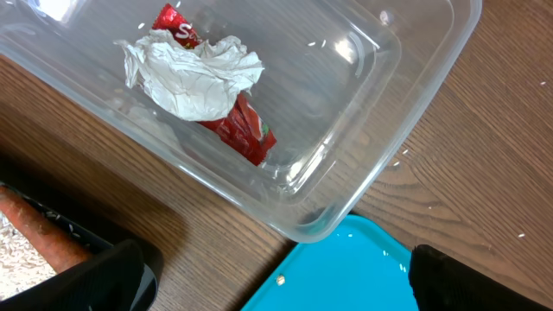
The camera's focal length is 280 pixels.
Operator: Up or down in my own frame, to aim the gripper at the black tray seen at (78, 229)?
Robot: down
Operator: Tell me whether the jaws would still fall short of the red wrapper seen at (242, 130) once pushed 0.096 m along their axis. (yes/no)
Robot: yes
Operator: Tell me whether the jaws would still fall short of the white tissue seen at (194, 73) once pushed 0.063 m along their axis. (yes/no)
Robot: yes
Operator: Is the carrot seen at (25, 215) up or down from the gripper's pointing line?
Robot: down
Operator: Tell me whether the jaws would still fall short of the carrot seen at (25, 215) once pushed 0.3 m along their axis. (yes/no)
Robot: no
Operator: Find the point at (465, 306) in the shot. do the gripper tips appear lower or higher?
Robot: higher
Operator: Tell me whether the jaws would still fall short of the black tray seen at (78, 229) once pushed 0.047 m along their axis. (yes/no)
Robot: yes
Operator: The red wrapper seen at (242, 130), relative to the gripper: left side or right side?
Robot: left
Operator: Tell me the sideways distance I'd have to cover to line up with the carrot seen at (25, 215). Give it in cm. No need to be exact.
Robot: left: 20
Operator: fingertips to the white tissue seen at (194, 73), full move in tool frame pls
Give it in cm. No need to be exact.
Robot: left: 6, then up: 4, then forward: 13
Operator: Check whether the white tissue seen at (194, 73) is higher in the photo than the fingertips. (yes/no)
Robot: yes
